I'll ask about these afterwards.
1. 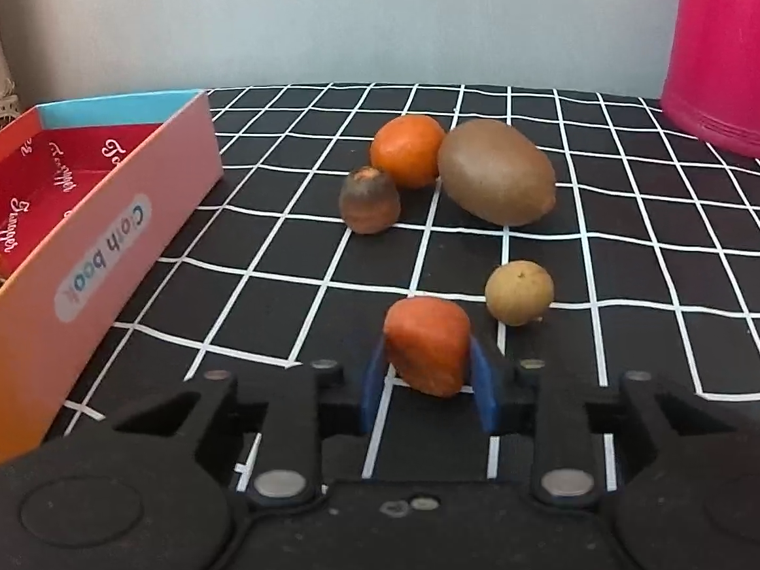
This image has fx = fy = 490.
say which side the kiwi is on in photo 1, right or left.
right

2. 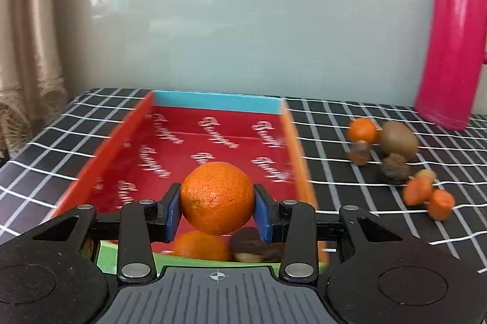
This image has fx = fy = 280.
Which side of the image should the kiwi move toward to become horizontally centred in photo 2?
left

